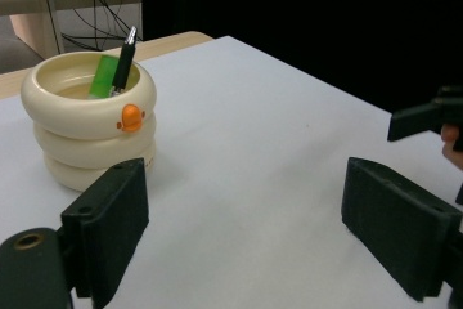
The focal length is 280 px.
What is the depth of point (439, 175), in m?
0.371
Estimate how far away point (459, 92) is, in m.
0.228
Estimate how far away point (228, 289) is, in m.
0.217
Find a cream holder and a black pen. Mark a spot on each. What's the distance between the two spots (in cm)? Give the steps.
Cream holder: at (94, 133), depth ≈ 20.6 cm
Black pen: at (127, 48), depth ≈ 24.0 cm
Gap in the image plane ≈ 7.7 cm
Depth gap = 24.0 - 20.6 = 3.4 cm
Straight-line distance = √(gap in the image plane² + depth gap²) = √(7.7² + 3.4²) = 8.4 cm
